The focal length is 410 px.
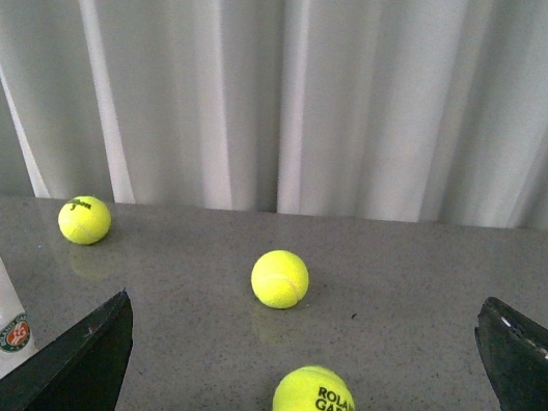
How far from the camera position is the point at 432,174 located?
660 mm

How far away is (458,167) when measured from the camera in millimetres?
670

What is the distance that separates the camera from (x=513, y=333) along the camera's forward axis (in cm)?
8.7

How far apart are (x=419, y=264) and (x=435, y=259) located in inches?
1.14

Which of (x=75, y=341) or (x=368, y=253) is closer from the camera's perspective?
(x=75, y=341)

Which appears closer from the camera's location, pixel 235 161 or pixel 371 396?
pixel 371 396

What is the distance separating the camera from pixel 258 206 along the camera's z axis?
721 millimetres

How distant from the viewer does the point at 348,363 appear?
1.392 ft

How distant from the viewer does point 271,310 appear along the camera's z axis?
48.6 cm

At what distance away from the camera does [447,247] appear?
620mm

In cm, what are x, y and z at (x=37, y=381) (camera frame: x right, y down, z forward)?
(-3.9, 2.9, 6.7)

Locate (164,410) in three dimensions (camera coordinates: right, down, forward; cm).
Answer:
(-10.0, 18.7, 37.0)

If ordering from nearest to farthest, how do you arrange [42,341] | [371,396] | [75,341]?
1. [75,341]
2. [371,396]
3. [42,341]

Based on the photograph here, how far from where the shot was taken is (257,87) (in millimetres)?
605

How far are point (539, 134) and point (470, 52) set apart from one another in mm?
156

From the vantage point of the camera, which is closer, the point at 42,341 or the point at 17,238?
the point at 42,341

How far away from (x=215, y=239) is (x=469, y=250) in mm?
377

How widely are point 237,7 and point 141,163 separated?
11.10 inches

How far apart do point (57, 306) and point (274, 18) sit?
1.509ft

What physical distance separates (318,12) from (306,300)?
0.360 m

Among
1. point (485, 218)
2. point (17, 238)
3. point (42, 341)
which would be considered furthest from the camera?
point (485, 218)

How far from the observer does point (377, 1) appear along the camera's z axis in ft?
1.752

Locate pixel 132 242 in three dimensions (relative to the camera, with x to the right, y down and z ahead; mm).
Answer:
(-209, 54, 602)
